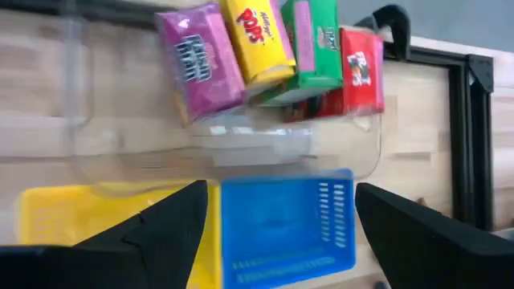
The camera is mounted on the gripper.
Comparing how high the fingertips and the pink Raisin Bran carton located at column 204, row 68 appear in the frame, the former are lower.
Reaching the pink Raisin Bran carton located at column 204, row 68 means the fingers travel 4.6 cm to the left, 4.6 cm up and 8.1 cm forward.
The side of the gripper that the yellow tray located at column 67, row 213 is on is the left.
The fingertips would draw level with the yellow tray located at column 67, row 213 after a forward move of 10.6 cm.
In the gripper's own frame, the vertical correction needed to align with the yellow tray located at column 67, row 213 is 8.4 cm down.
